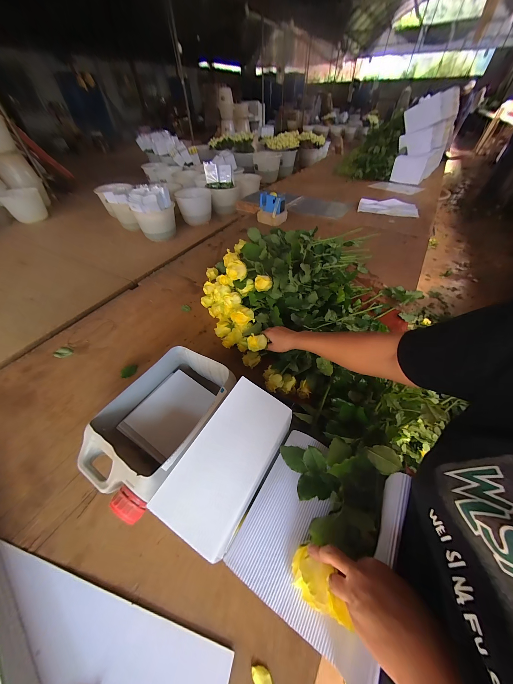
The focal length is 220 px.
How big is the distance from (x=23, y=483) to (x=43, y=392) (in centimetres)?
21.3

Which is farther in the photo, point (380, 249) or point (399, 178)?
point (399, 178)

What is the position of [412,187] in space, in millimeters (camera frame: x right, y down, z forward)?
(1123, -1113, 1613)

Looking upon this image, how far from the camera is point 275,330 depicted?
1.784 feet

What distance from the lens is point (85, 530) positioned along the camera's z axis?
1.306 ft

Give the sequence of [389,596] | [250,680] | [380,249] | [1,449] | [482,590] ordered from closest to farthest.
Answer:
[482,590], [389,596], [250,680], [1,449], [380,249]

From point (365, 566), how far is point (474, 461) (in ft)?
0.513

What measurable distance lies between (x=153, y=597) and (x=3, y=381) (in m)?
0.639

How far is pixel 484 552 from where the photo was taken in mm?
159

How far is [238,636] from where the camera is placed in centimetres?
32.3

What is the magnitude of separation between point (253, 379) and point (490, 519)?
0.499 m

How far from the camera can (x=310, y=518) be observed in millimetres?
333

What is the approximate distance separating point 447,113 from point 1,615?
2.888m

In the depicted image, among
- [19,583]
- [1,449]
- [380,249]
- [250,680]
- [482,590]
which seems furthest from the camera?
[380,249]

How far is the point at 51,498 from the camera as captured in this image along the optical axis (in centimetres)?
42.8

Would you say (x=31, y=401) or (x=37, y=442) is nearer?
(x=37, y=442)

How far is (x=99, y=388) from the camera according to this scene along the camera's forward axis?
588 millimetres

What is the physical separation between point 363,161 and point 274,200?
1.151 m

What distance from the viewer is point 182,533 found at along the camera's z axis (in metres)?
0.261

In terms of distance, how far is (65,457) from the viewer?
47.3 cm

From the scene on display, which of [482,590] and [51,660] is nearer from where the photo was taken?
[482,590]

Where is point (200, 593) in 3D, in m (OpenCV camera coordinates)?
(-0.088, 0.397, 0.354)

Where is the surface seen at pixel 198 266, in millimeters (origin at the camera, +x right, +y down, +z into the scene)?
(-247, -323, 958)
